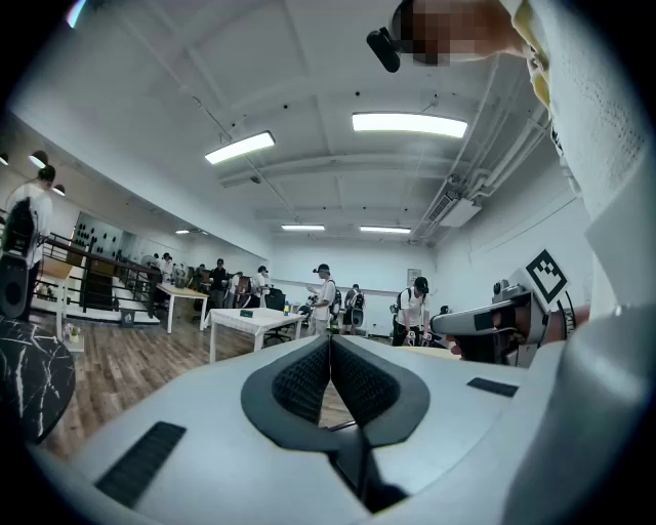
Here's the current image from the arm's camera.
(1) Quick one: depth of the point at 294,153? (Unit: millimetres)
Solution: Its depth is about 2791 millimetres.
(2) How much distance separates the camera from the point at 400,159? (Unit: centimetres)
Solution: Depth: 254.8 centimetres.
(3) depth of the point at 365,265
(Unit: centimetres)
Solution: I'd say 557.6 centimetres.
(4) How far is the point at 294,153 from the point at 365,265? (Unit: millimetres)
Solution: approx 4210 millimetres
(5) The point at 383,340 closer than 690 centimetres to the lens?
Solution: Yes
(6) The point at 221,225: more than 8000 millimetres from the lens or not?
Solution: No
